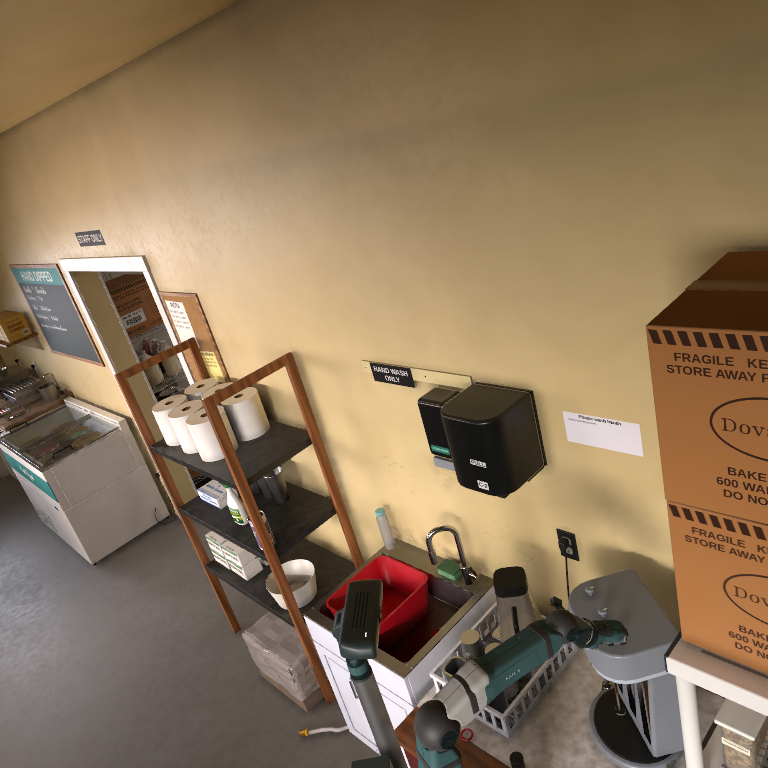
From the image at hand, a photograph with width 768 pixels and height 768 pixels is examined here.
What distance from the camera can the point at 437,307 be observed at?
2.174 meters

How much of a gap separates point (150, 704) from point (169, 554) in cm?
142.9

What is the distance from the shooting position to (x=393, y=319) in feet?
7.742

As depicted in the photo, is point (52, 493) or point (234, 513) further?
point (52, 493)

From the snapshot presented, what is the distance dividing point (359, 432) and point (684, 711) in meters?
1.653

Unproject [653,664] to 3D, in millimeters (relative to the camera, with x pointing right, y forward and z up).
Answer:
(692, 1723, -721)

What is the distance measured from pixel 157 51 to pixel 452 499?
2095 millimetres

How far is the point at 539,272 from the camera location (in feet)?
5.994

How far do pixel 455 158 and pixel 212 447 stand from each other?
1828mm

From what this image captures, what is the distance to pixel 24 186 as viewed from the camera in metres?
4.415

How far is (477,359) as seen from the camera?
2154 millimetres

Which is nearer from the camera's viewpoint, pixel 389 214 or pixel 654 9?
pixel 654 9

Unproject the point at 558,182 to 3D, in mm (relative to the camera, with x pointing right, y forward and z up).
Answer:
(432, 1661, 499)

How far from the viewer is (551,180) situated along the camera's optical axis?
1673mm

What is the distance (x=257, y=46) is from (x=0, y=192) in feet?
11.590

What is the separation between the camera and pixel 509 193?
5.832 ft

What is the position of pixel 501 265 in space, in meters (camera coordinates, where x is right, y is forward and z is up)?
(0.334, 1.908, 0.337)

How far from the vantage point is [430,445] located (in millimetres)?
2360

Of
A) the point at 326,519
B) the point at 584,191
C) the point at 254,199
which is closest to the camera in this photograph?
the point at 584,191

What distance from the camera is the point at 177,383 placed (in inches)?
285.12

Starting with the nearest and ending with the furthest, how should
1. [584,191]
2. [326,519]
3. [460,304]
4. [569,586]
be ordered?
[584,191]
[460,304]
[569,586]
[326,519]

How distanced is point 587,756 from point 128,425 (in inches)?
167.92

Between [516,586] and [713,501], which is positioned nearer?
[713,501]
